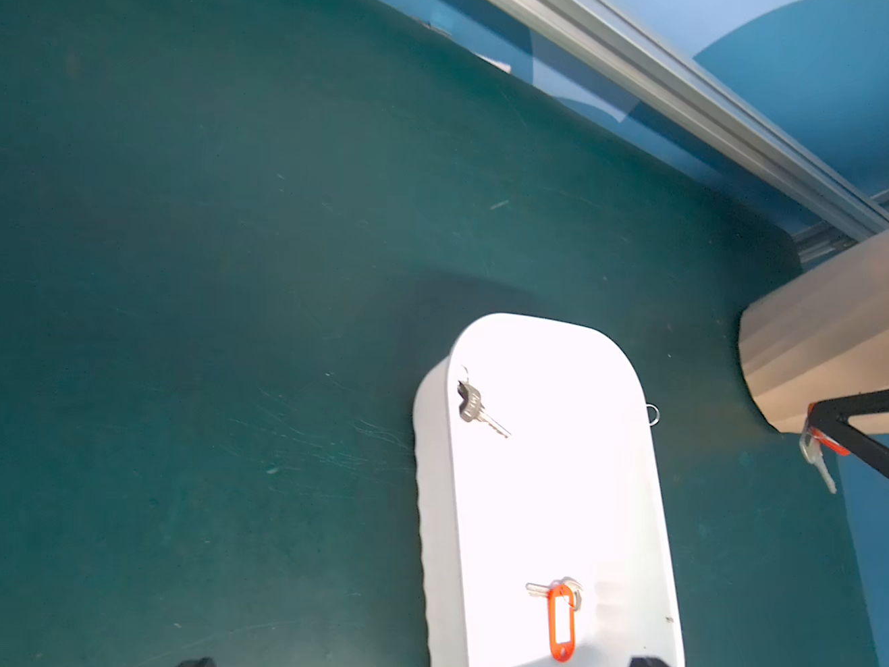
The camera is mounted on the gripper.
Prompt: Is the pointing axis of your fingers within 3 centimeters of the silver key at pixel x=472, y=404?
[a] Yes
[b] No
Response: b

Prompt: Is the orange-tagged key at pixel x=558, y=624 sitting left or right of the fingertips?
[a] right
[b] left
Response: a

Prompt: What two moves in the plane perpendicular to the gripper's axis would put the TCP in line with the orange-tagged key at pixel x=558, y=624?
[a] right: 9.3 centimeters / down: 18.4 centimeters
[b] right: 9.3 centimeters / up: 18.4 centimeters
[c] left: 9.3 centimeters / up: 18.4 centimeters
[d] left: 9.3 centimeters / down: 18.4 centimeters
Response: a

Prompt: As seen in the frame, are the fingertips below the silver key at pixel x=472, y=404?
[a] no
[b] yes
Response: b

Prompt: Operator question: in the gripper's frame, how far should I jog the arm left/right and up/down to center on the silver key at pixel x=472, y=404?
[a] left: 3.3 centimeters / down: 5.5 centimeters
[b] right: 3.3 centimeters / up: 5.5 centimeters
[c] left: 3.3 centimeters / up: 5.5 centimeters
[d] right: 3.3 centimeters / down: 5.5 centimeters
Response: d

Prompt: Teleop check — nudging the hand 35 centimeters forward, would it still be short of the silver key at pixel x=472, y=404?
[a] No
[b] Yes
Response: a

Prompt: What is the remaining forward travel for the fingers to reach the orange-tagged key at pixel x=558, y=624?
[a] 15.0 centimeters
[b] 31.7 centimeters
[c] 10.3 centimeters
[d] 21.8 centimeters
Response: a

